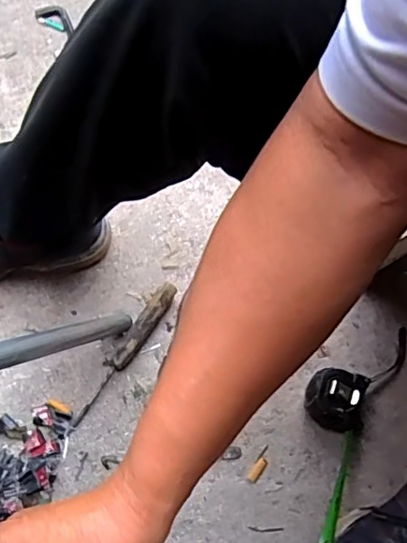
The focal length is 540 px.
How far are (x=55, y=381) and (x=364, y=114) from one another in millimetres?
491

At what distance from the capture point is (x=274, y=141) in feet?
1.04

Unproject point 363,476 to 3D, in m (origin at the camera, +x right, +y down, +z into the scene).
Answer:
(0.194, 0.257, 0.671)

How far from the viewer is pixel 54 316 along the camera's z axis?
670mm

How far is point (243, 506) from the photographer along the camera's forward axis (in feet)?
2.06

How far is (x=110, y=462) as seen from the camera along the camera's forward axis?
614 mm

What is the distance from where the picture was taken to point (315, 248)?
30.4 cm

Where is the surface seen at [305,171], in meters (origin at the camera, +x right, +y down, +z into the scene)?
(0.049, -0.047, 0.300)

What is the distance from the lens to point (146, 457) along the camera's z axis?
0.978 ft

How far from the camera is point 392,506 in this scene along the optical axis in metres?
0.61

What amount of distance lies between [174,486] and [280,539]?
39.2 cm

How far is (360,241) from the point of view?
30.9cm

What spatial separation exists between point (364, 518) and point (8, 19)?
2.729 ft

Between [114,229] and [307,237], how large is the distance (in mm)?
464

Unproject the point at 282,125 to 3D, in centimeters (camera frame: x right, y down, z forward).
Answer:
(3.9, -7.4, 31.7)

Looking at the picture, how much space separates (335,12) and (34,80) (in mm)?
621

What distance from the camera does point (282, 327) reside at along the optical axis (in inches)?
12.15
